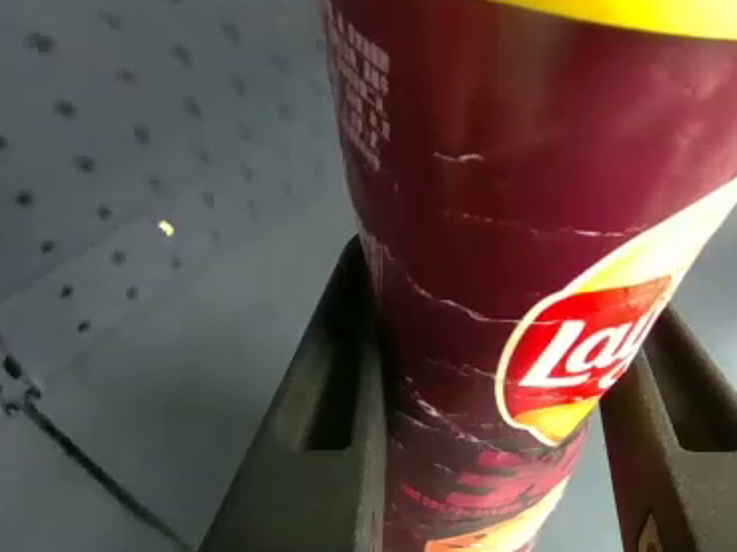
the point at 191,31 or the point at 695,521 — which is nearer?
the point at 695,521

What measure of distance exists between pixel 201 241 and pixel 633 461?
286 mm

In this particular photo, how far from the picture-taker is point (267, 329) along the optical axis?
0.332m

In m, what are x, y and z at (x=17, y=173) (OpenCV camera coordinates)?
(-0.124, -0.037, 0.248)

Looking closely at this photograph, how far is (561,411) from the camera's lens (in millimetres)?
88

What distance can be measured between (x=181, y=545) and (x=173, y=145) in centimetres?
16.4

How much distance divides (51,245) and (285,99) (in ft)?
0.416

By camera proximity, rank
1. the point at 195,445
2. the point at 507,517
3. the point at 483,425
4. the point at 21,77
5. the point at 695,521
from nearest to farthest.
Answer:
the point at 695,521 < the point at 483,425 < the point at 507,517 < the point at 21,77 < the point at 195,445

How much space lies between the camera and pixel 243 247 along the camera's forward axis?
0.369m

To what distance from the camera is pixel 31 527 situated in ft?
0.884

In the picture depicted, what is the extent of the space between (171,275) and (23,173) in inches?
3.95

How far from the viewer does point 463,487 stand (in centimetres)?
10.5

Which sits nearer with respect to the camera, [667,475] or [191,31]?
[667,475]

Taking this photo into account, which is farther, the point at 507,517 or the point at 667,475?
the point at 507,517

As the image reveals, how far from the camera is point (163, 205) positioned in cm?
30.9

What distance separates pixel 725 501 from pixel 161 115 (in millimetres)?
261

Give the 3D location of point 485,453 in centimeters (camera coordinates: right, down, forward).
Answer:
(1.7, 2.6, 9.6)

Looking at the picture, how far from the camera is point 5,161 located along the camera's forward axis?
0.796 ft

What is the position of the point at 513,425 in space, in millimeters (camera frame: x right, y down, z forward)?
(20, 21, 90)

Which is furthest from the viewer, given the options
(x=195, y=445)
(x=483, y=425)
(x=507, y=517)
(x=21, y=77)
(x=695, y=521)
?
(x=195, y=445)

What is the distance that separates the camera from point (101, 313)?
12.52 inches

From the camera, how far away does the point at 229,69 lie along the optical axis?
294 mm
